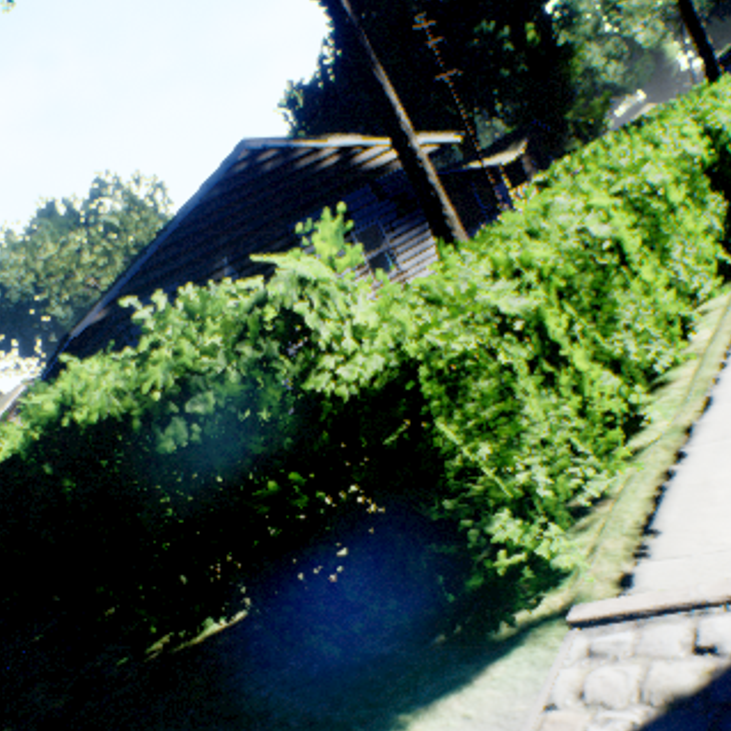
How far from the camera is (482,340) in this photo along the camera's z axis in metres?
5.43

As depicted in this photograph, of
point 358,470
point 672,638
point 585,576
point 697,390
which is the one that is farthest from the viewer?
point 697,390

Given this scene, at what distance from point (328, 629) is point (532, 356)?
9.09 ft

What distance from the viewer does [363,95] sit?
70416 mm

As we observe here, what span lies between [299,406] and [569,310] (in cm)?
302

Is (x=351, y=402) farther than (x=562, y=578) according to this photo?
No

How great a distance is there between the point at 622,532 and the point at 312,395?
2454 millimetres

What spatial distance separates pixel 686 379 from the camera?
8.23 metres

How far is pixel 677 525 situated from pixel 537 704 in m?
1.78

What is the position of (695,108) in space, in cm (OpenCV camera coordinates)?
(524, -396, 1386)

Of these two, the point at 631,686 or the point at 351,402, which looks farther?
the point at 351,402

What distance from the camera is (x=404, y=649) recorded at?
5.24 m

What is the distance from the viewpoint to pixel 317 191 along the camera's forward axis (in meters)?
21.1

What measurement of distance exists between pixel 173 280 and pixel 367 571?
49.3 ft

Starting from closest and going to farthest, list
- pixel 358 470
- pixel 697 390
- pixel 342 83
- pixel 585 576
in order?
pixel 585 576
pixel 358 470
pixel 697 390
pixel 342 83

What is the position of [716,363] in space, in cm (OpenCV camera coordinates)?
(342, 8, 795)

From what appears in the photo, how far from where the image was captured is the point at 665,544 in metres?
4.96

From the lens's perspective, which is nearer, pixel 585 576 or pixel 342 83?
pixel 585 576

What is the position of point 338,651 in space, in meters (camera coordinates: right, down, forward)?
(-0.20, 2.08, 5.04)

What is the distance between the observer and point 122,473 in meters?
5.99

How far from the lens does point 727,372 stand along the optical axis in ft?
24.8

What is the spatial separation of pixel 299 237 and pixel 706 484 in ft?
53.4

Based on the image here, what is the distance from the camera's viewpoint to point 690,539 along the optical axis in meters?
4.88
